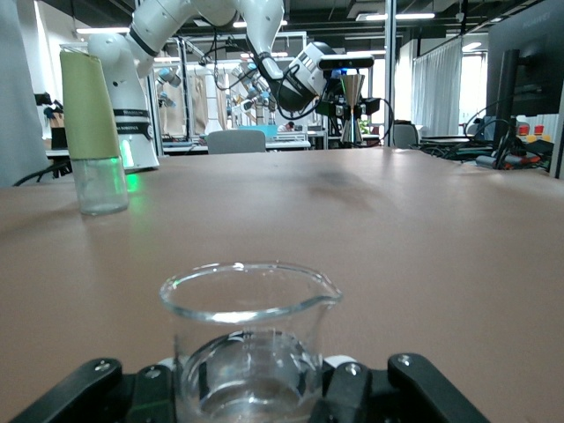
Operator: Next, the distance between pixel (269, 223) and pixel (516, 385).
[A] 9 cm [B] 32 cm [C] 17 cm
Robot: [B] 32 cm
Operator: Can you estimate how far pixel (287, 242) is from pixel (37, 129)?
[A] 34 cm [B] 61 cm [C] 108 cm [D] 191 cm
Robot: [D] 191 cm
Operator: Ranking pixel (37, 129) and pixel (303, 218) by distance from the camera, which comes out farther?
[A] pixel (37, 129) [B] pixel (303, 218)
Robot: [A] pixel (37, 129)
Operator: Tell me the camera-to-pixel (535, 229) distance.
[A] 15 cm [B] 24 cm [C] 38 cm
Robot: [C] 38 cm
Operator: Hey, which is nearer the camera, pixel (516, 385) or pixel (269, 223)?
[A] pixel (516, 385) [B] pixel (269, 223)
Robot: [A] pixel (516, 385)
